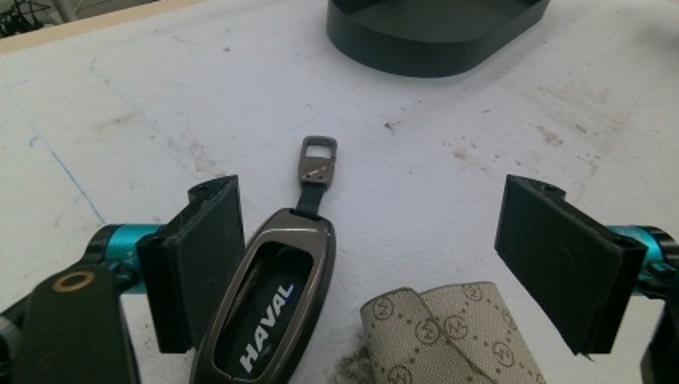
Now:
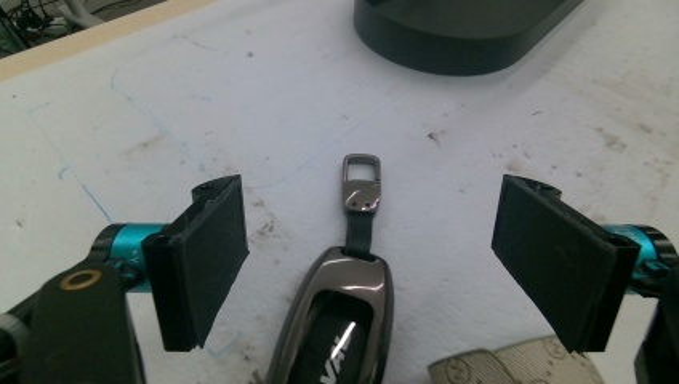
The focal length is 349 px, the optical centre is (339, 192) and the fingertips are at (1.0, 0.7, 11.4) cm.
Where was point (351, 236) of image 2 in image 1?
[302, 201]
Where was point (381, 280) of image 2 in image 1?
[324, 235]
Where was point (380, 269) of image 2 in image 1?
[324, 227]
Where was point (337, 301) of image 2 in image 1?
[281, 252]
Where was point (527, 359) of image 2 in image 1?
[447, 299]
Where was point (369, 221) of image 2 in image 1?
[320, 191]
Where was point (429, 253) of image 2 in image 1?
[375, 222]
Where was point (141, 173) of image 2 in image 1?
[111, 145]
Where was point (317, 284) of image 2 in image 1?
[264, 236]
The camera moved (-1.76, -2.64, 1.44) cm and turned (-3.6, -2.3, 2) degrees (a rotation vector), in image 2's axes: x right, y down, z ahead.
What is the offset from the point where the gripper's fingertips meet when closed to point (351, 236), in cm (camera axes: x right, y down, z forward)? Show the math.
In image 1: (302, 201)
Lens distortion: small
Without the rotation = (302, 201) rotated by (3.6, 2.3, -2) degrees = (316, 180)
Shift in y = 180 - 236 = -56 px
Pixels from centre = 180 - 192 = -12 px
Depth = (focal length * move down - pixels from centre * move ahead) / shift = (349 * (-2.64) - (-12) * 1.44) / (-56) = (-921.36 - (-17.28)) / (-56) = -904.08 / (-56) = 16.1 cm
Right of the camera = (x - centre x) * depth / focal length = (351 - 339) * 16.1 / 349 = 0.6 cm
Down from the camera = (y - centre y) * depth / focal length = (236 - 192) * 16.1 / 349 = 2.0 cm
Offset = (right, down, depth) - fingertips = (0.6, 2.0, 16.1) - (1.0, 0.7, 11.4) = (-0.4, 1.3, 4.7) cm
Between the fingers? no
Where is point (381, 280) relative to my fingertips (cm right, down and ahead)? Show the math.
In image 1: (324, 235)
Lens distortion: small
Without the rotation = (324, 235) rotated by (3.6, 2.3, -2) degrees = (339, 213)
Shift in y = 213 - 280 = -67 px
Pixels from centre = 213 - 192 = 21 px
Depth = (focal length * move down - pixels from centre * move ahead) / shift = (349 * (-2.64) - 21 * 1.44) / (-67) = (-921.36 - 30.24) / (-67) = -951.6 / (-67) = 14.2 cm
Right of the camera = (x - centre x) * depth / focal length = (381 - 339) * 14.2 / 349 = 1.7 cm
Down from the camera = (y - centre y) * depth / focal length = (280 - 192) * 14.2 / 349 = 3.6 cm
Offset = (right, down, depth) - fingertips = (1.7, 3.6, 14.2) - (1.0, 0.7, 11.4) = (0.7, 2.9, 2.8) cm
Between the fingers? no
